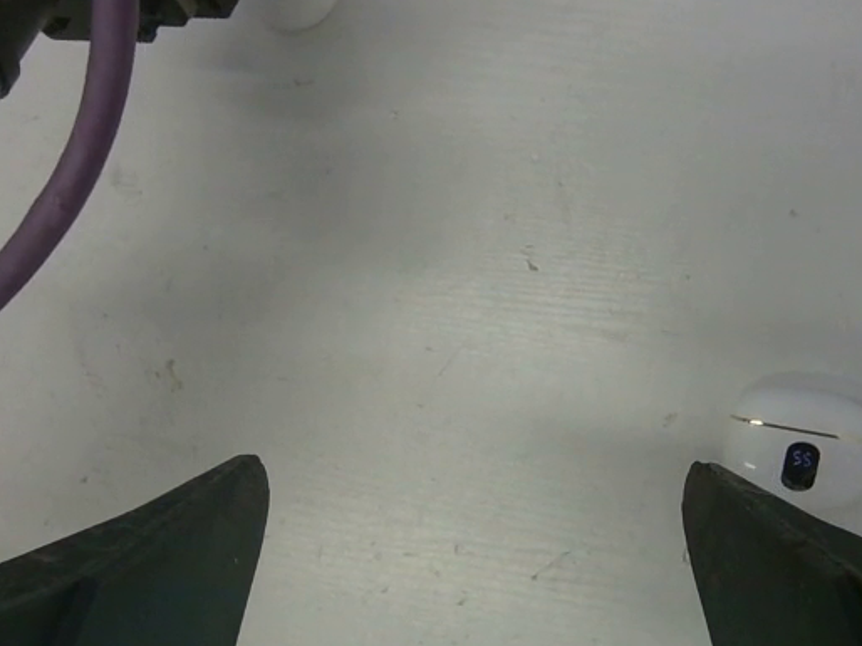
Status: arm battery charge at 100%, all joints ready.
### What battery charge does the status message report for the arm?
It reports a charge of 100%.

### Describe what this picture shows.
A close view of a mostly bare, scuffed pale surface, with dark gripper fingers at the lower corners, a purple cable at the upper left and a white rounded case with a lit display at the right.

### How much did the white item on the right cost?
Can't tell from a photo.

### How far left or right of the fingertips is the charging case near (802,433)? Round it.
12 centimeters right.

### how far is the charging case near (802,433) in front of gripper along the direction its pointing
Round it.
8 centimeters.

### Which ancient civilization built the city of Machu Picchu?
Machu Picchu was built by the Inca.

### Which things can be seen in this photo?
A pale scuffed surface, a white rounded case with a small display, a purple cable, dark gripper fingers, some dark hardware and part of a white object at the top edge.

